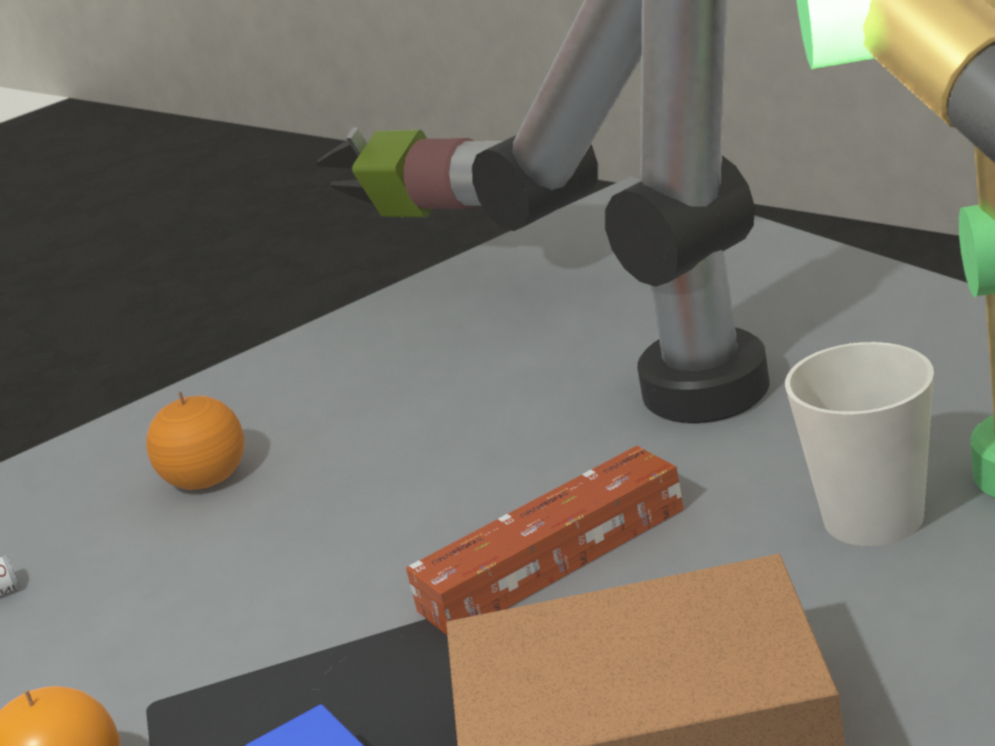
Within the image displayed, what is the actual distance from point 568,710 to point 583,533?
232 millimetres

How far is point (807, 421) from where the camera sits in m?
1.060

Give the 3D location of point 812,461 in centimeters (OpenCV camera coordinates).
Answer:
(19.7, 5.5, 108.3)

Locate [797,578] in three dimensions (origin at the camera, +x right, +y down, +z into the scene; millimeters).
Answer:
(186, 128, 1079)

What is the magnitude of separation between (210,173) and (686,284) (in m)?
3.415

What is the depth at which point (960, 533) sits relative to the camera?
1088 millimetres

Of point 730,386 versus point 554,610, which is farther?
point 730,386

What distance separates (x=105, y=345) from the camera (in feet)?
11.990

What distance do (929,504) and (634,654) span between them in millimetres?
285

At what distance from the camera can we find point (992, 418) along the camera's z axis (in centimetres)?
113.4

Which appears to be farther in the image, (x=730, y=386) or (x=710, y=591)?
(x=730, y=386)

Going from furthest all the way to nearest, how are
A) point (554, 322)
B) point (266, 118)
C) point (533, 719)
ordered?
point (266, 118) > point (554, 322) > point (533, 719)

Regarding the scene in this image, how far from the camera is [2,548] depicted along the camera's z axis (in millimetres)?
1301

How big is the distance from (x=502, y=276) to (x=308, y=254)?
236.9 centimetres

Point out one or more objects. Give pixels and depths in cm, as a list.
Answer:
- cup (865, 446): 104.9 cm

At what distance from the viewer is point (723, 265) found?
1.245m

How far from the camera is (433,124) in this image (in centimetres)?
425.9

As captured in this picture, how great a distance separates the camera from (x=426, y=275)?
160.0cm
